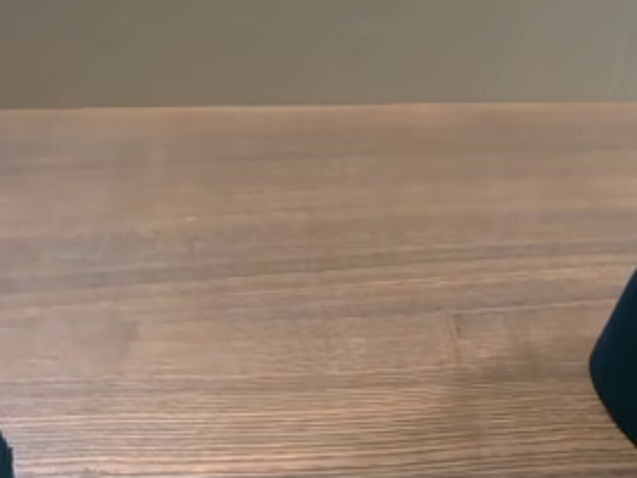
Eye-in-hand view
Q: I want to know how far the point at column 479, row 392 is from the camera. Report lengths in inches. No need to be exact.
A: About 13 in.
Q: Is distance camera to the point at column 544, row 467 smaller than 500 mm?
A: Yes.
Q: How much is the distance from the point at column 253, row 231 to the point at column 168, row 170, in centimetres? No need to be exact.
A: About 11 cm.
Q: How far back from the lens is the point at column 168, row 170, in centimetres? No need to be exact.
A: About 52 cm.
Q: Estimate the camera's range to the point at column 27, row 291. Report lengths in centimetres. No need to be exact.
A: About 41 cm.
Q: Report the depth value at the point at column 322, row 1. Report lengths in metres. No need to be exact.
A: About 0.56 m.
